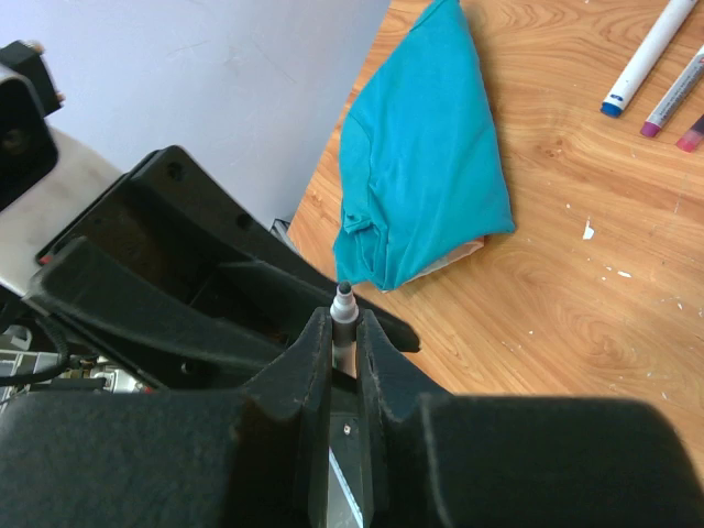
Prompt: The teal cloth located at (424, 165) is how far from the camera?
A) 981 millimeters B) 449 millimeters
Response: B)

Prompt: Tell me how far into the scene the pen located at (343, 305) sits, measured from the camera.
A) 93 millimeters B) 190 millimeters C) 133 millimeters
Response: C)

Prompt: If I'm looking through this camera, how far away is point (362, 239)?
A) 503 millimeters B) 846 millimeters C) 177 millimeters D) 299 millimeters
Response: A)

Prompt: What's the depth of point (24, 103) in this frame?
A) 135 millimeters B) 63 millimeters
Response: A)

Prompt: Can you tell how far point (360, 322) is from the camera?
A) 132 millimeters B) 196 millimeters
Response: A)

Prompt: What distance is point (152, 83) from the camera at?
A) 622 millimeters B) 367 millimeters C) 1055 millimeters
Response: A)

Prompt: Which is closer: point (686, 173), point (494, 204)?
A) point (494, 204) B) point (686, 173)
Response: B)

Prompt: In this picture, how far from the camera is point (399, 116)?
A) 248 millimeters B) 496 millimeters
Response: B)

